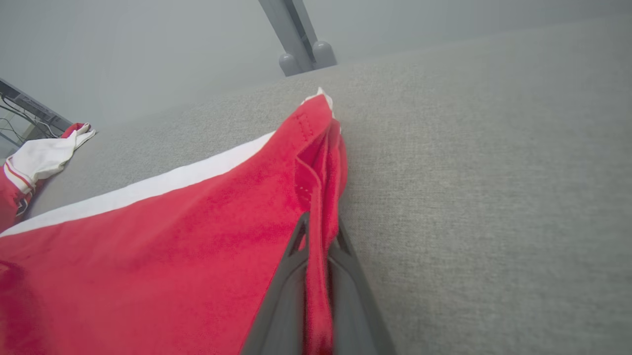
the spot at <546, 230> z-depth (mm):
94
viewer distance to the spot at <264, 65> (mm):
524
viewer distance to the spot at <64, 169> (mm):
339
depth margin the spot at <574, 45> over the spot at <533, 180> (mm):
38
